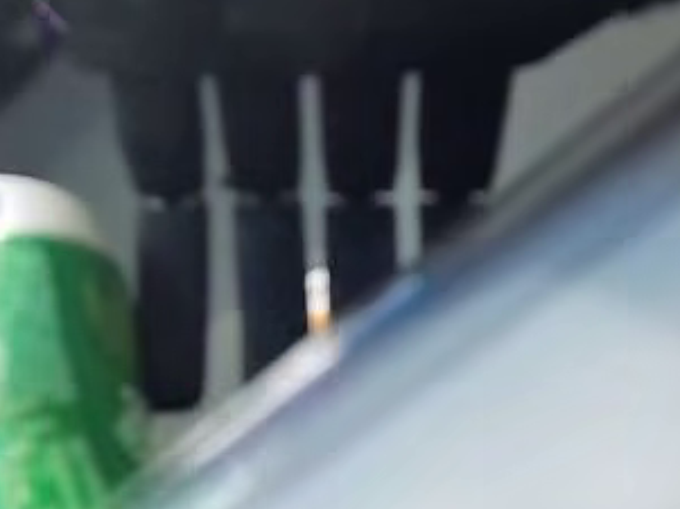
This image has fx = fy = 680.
depth of pixel (321, 150) (cm):
10
depth of pixel (362, 82) (cm):
8
depth of pixel (202, 437) (cm):
8
depth of pixel (276, 392) (cm):
7
depth of pixel (346, 435) (cm):
6
depth of pixel (647, 240) (cm):
5
line length pixel (143, 306) to pixel (346, 435) (cm):
4
